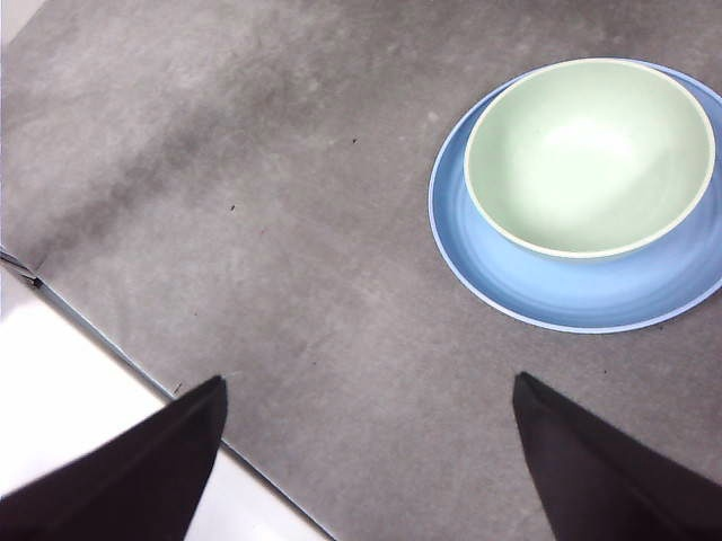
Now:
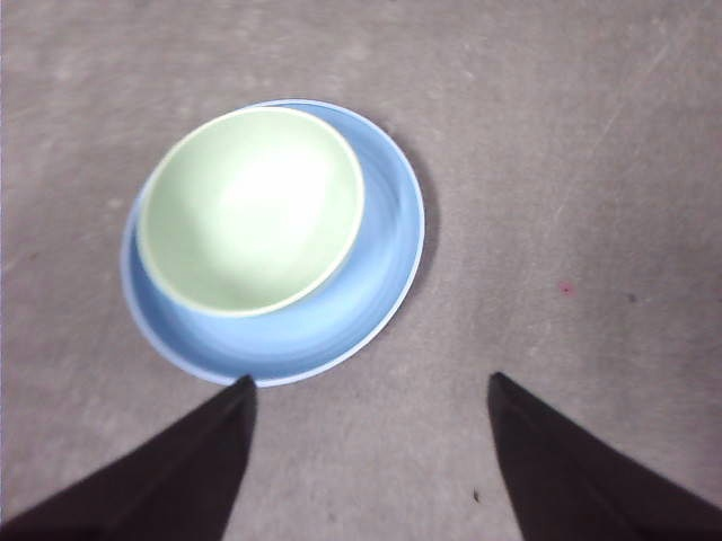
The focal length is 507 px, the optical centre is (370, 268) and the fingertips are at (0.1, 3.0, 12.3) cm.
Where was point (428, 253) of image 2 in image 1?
out of view
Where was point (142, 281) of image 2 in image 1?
[438, 190]
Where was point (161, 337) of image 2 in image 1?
[442, 244]
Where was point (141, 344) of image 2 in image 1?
[419, 243]
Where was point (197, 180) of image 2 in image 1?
[524, 116]
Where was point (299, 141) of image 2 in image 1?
[644, 104]
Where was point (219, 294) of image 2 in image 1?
[510, 224]
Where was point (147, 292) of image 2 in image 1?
[440, 201]
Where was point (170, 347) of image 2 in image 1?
[448, 255]
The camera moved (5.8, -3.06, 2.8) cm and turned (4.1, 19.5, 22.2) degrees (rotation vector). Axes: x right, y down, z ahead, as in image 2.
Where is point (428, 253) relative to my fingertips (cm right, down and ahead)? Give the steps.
In image 1: out of view, so can't triangulate
Depth by eye ≈ 33.8 cm
Right of the camera = (x - centre x) * depth / focal length = (428 - 370) * 33.8 / 507 = 3.9 cm
Down from the camera = (y - centre y) * depth / focal length = (253 - 268) * 33.8 / 507 = -1.0 cm
Offset = (right, down, depth) - fingertips = (3.9, -1.0, 33.8) - (0.1, 3.0, 12.3) = (3.8, -4.0, 21.5) cm
Would closing now pinch that exact spot? no
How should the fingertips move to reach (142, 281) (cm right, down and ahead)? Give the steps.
In image 1: (438, 190)
Lens distortion: small
With the camera's turn undone = (438, 190) rotated by (-4.1, -19.5, -22.2) degrees = (240, 239)
Disparity in x = 240 - 142 = 98 px
Pixels from centre = 240 - 370 = -130 px
Depth = (focal length * move right - pixels from centre * move ahead) / disparity = (507 * 5.8 - (-130) * 2.8) / 98 = (2940.6 - (-364)) / 98 = 3304.6 / 98 = 33.7 cm
Right of the camera ≈ -15.0 cm
Down from the camera ≈ 0.8 cm
Offset = (right, down, depth) - fingertips = (-15.0, 0.8, 33.7) - (0.1, 3.0, 12.3) = (-15.1, -2.2, 21.4) cm
Would closing now pinch that exact spot? no
